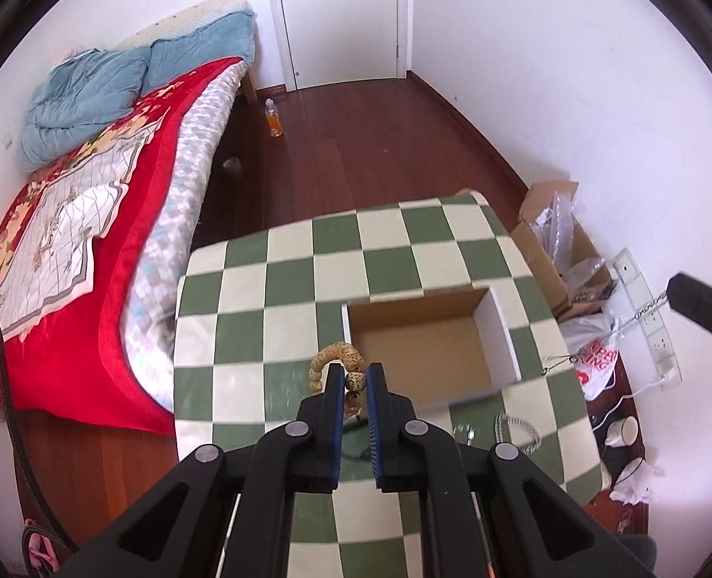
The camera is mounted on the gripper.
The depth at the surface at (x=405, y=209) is 0.48 m.
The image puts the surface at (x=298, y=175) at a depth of 1.22 m.
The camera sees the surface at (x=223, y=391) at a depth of 0.34 m.
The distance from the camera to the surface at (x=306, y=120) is 1.50 m.
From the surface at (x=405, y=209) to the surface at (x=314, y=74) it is 1.95 m.
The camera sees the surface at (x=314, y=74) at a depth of 1.72 m.
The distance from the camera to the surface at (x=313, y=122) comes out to 1.48 m.
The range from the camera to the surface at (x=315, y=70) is 1.69 m.
